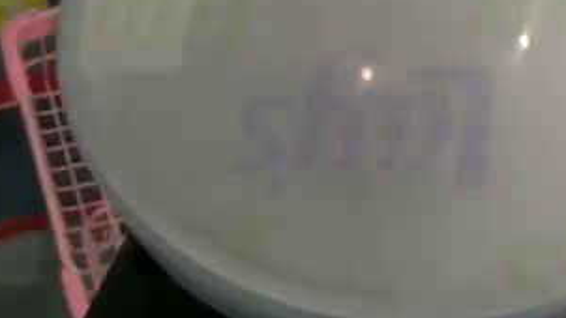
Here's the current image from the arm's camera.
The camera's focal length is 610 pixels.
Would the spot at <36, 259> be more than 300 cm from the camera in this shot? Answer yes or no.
No

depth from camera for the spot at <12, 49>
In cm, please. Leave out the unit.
51.7

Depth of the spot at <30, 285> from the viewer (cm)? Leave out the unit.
111.1

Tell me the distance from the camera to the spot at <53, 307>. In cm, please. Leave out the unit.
111.0

